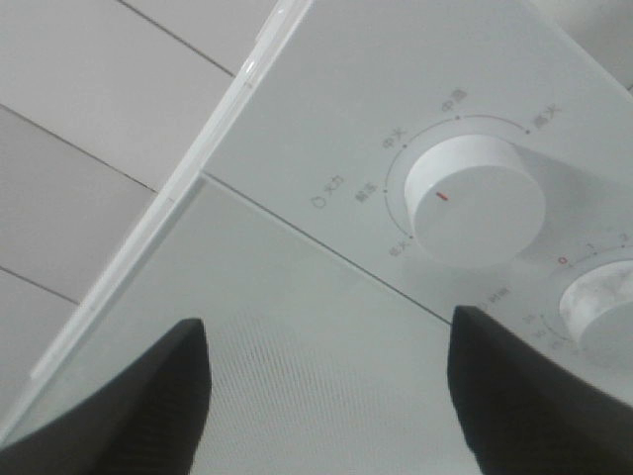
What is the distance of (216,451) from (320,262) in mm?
128

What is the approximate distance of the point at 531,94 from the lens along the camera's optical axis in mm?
132

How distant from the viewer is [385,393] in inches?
8.22

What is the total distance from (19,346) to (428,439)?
0.410 m

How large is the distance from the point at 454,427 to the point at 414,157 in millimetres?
73

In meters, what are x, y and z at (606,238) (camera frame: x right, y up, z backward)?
(0.090, -0.006, -0.155)

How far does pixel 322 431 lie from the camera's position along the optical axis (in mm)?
229

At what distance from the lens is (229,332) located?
0.635ft

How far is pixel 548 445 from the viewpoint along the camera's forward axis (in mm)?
72

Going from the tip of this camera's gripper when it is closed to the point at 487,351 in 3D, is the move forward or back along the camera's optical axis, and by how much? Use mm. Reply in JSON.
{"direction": "back", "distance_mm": 21}

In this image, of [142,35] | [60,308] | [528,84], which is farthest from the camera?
[60,308]

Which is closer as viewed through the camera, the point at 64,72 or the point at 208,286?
the point at 208,286

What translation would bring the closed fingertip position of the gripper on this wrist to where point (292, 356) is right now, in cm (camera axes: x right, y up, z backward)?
(-1.0, -2.4, -7.9)

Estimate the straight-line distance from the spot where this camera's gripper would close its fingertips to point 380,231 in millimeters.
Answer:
53

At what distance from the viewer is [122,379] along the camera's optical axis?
0.084 meters

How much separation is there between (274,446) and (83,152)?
26.9 cm

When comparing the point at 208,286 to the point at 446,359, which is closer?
the point at 446,359

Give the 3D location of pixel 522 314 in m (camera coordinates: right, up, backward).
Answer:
(0.072, -0.033, -0.175)

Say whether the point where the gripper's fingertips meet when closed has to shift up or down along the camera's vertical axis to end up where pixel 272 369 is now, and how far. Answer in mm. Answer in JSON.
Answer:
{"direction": "down", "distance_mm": 31}

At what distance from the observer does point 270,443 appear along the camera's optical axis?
0.235 m

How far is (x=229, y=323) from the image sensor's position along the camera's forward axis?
191 millimetres

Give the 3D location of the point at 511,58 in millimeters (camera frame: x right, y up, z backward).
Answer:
(50, 41, -128)

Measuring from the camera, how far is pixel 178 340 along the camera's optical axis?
0.103 meters

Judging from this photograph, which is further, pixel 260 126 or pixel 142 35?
pixel 142 35

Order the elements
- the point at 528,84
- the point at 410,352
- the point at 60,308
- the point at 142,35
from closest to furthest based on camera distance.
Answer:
the point at 528,84 → the point at 410,352 → the point at 142,35 → the point at 60,308

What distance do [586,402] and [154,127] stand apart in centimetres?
35.5

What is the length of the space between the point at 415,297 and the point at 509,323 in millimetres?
35
